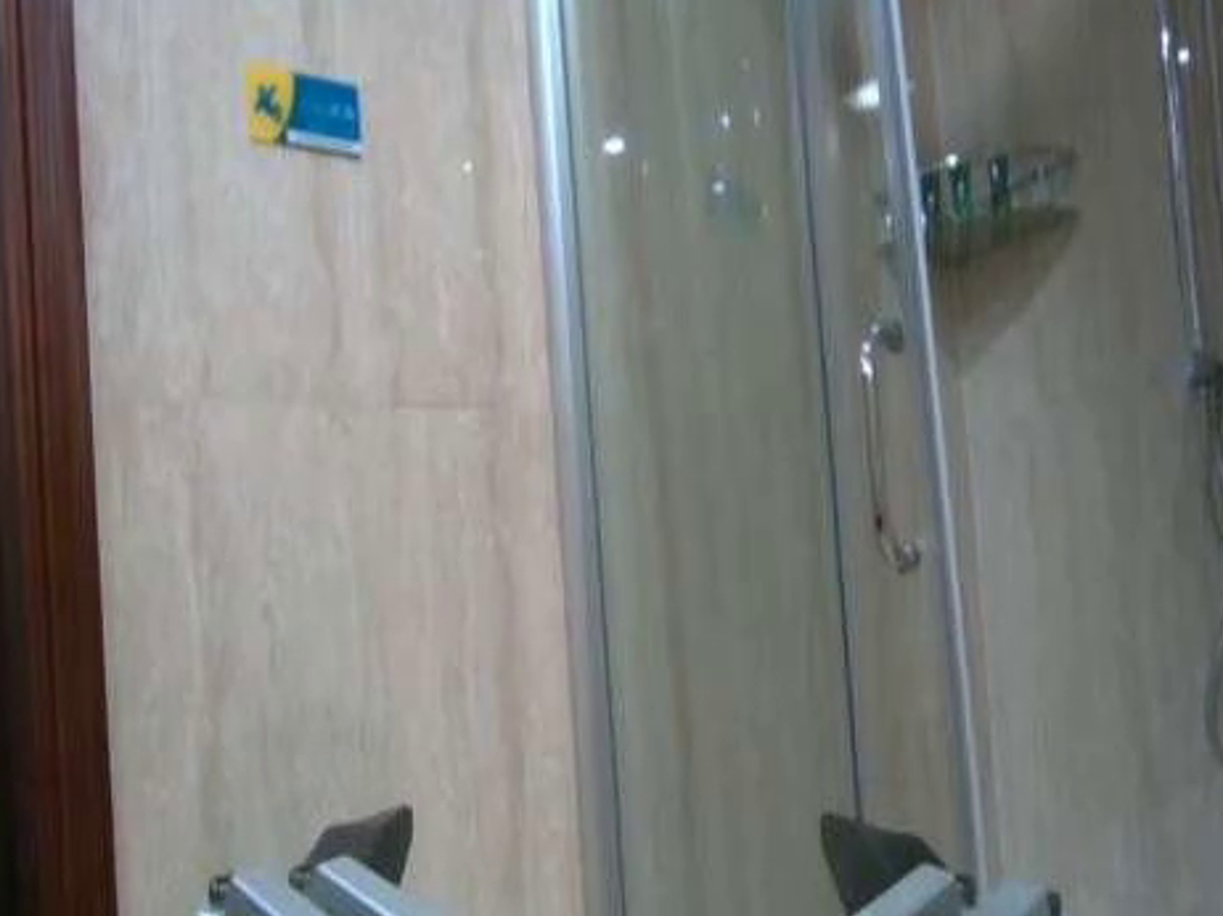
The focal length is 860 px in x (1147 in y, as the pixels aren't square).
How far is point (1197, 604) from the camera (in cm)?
124.7
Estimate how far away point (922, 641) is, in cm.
70.8
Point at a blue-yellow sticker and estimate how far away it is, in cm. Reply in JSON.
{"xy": [295, 109], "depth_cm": 92.0}
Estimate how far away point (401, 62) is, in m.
0.990
